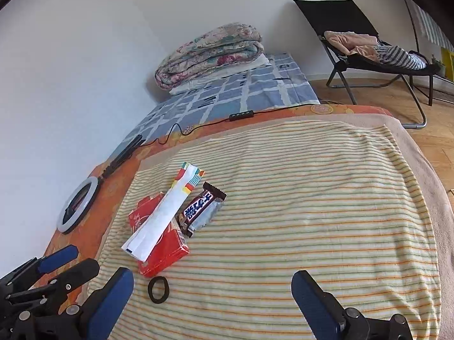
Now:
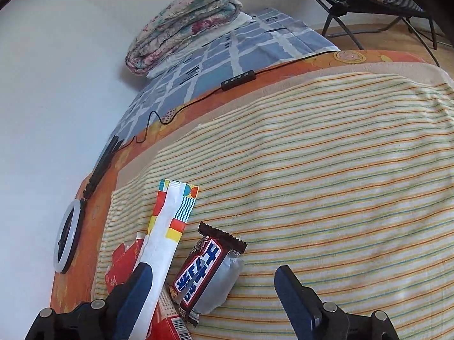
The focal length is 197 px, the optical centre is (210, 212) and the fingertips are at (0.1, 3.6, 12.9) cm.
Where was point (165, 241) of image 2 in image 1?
[181, 193]
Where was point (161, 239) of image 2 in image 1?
[179, 191]
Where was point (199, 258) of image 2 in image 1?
[200, 199]
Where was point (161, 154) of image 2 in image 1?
[182, 151]
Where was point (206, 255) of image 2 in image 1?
[204, 198]
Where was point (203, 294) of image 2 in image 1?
[198, 217]
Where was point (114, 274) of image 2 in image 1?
[138, 212]
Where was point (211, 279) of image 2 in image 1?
[205, 209]
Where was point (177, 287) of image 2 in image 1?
[185, 213]
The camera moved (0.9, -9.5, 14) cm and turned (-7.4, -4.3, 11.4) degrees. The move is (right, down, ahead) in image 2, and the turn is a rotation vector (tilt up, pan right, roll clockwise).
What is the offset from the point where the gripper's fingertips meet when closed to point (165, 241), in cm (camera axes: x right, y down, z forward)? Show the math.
Same point in image 1: (181, 193)
Lens distortion: small
With the camera's turn undone = (181, 193) rotated by (7.4, 4.3, -11.4) degrees = (190, 172)
Shift in y = 172 − 241 = -69 px
Pixels from centre = 172 − 212 = -40 px
Depth = (focal length × move down − pixels from centre × move ahead) / shift = (197 × (-9.5) − (-40) × 14) / (-69) = (-1871.5 − (-560)) / (-69) = -1311.5 / (-69) = 19.0 cm
Right of the camera = (x − centre x) × depth / focal length = (165 − 210) × 19.0 / 197 = -4.3 cm
Down from the camera = (y − centre y) × depth / focal length = (241 − 212) × 19.0 / 197 = 2.8 cm
From the fingertips = (right, down, depth) − fingertips = (-4.3, 2.8, 19.0) − (0.1, 3.6, 12.9) = (-4.4, -0.8, 6.1) cm
Between the fingers? no
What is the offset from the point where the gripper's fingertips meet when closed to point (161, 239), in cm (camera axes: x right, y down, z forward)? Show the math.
Same point in image 1: (179, 191)
Lens distortion: small
With the camera's turn undone = (179, 191) rotated by (7.4, 4.3, -11.4) degrees = (187, 170)
Shift in y = 170 − 239 = -69 px
Pixels from centre = 170 − 212 = -42 px
Depth = (focal length × move down − pixels from centre × move ahead) / shift = (197 × (-9.5) − (-42) × 14) / (-69) = (-1871.5 − (-588)) / (-69) = -1283.5 / (-69) = 18.6 cm
Right of the camera ≈ -4.8 cm
Down from the camera ≈ 2.7 cm
From the fingertips = (right, down, depth) − fingertips = (-4.8, 2.7, 18.6) − (0.1, 3.6, 12.9) = (-4.9, -0.9, 5.7) cm
Between the fingers? no
